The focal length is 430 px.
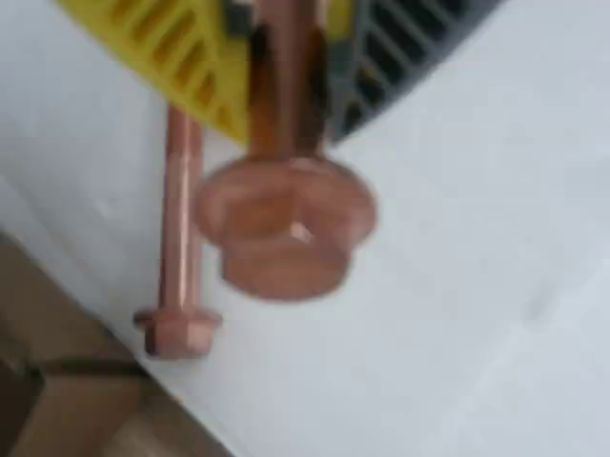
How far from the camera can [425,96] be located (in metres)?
0.214

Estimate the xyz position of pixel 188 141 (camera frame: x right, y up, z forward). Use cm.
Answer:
(-4.7, 3.6, 19.3)

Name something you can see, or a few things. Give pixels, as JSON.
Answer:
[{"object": "bolt", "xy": [287, 229]}]

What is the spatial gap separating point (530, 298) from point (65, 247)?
23.7 cm

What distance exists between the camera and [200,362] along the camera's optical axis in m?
0.216

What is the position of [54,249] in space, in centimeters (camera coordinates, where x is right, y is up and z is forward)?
(-11.0, -1.2, 20.0)

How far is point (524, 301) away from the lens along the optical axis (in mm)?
234

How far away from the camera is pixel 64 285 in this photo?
20.3cm

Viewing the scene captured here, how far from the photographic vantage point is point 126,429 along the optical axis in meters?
0.215

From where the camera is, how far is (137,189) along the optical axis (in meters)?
0.203

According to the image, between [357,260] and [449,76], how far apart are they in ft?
0.334

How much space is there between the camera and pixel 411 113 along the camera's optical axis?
21.4cm

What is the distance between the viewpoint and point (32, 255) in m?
0.199

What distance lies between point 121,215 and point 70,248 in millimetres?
27
